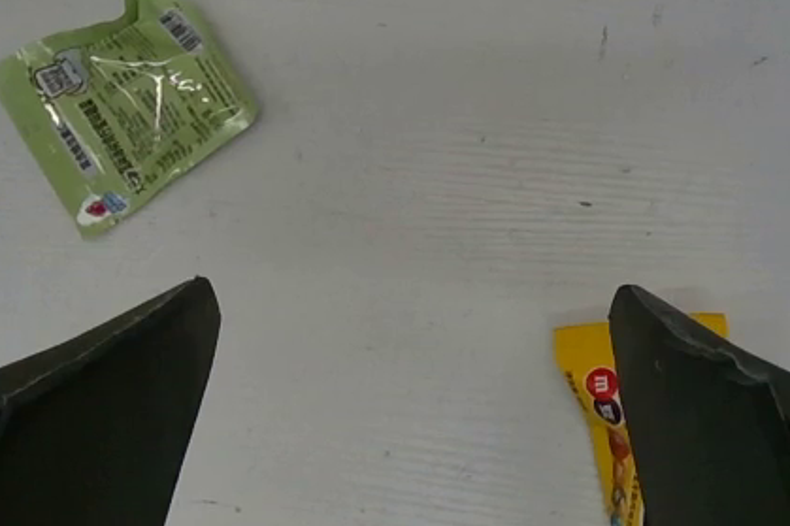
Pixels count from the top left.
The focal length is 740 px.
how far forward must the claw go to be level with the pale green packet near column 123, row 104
16.7 cm
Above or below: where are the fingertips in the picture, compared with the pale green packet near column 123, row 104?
below
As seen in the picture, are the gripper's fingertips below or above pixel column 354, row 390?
above
